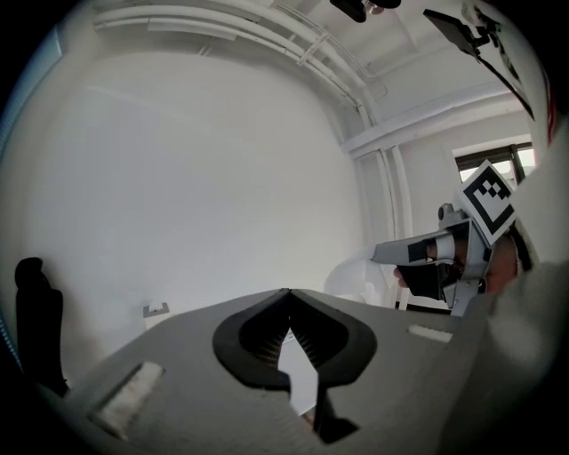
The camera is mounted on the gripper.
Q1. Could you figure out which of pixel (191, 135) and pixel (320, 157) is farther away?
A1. pixel (320, 157)

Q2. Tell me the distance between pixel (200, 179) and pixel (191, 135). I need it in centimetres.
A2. 26.8

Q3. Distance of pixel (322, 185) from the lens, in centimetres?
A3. 106.8

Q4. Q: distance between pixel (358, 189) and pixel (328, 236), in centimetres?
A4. 83.5

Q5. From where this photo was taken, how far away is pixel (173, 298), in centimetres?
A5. 45.8

